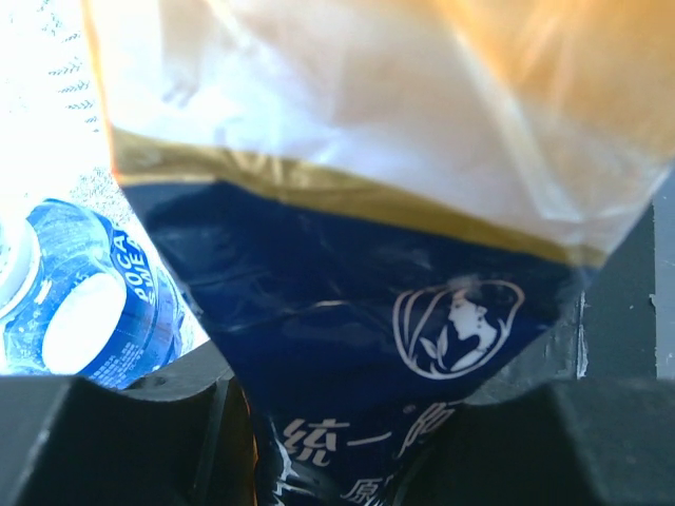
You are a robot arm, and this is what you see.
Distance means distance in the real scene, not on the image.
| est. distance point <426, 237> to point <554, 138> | 0.7 in. |
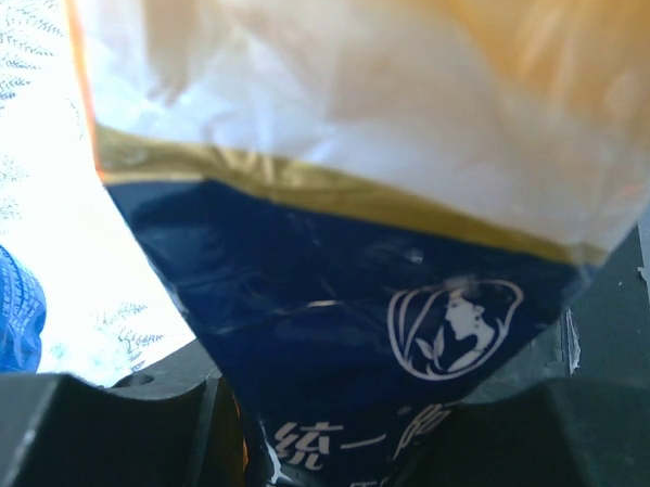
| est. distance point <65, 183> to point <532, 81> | 10.7 in. |
